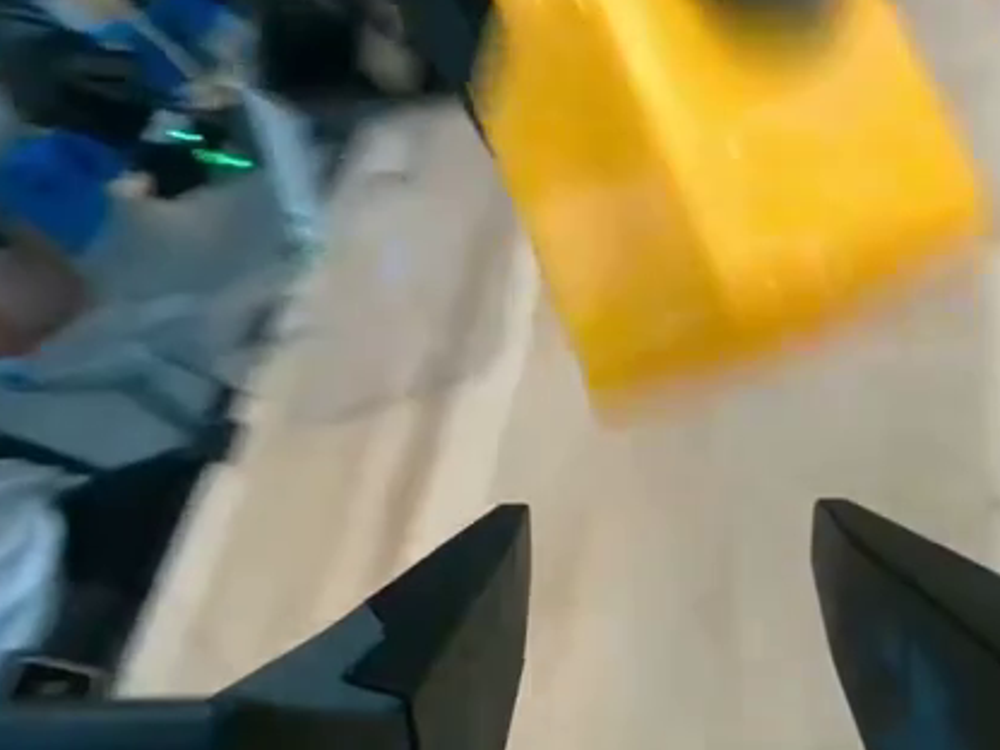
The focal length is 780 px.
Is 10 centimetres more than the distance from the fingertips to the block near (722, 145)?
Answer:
yep
